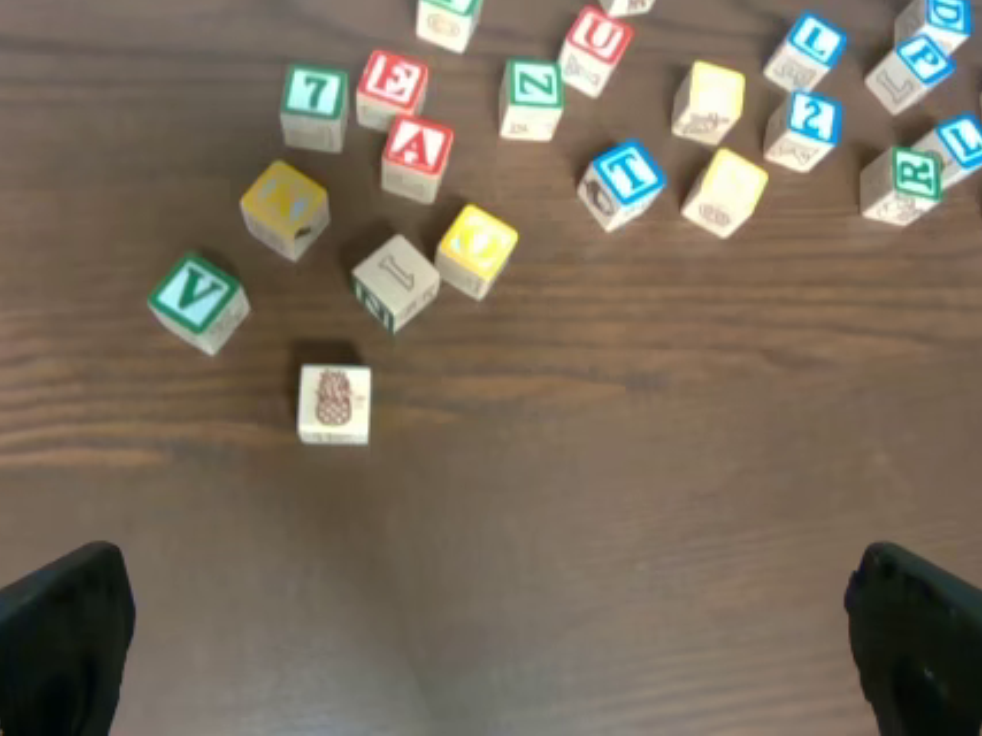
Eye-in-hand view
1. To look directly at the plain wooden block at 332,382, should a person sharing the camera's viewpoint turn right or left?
left
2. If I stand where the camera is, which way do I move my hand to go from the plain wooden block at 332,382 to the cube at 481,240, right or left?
right
